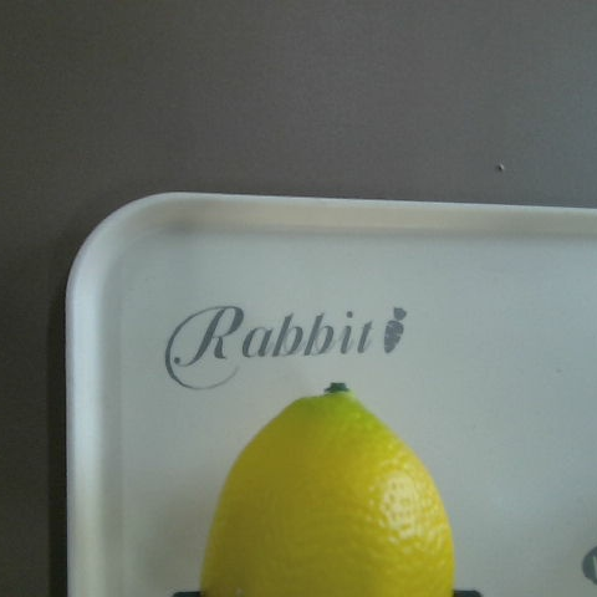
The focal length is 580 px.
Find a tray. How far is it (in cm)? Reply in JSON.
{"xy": [137, 323], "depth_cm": 18.9}
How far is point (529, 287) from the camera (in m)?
0.23
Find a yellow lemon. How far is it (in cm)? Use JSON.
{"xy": [328, 499], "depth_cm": 12.2}
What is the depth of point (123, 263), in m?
0.19
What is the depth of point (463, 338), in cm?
22.2
